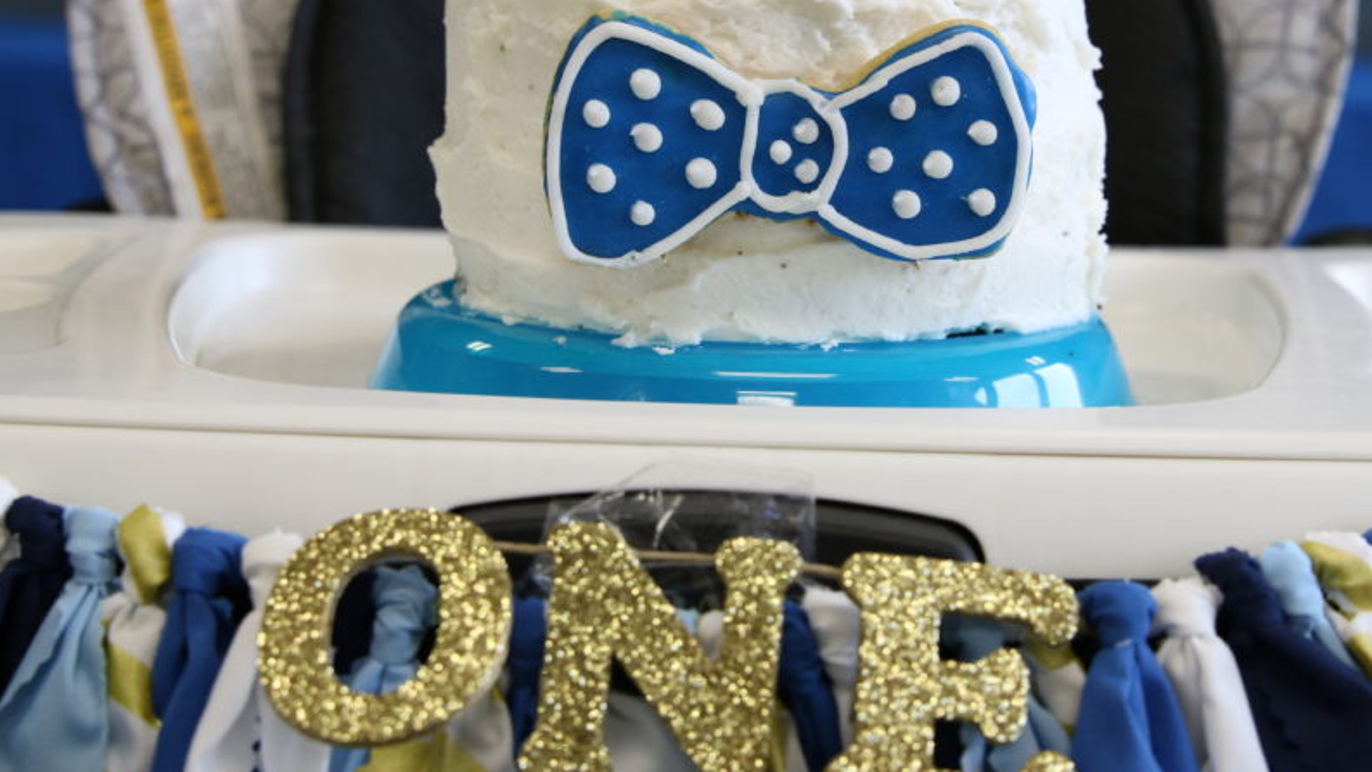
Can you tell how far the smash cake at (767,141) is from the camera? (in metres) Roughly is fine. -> 0.52 m
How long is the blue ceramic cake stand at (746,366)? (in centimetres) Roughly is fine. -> 16 cm
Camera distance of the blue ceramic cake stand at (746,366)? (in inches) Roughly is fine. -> 21 in
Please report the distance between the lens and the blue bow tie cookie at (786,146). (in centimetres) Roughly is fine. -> 52 cm
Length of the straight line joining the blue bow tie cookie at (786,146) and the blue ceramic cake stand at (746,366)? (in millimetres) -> 48 mm
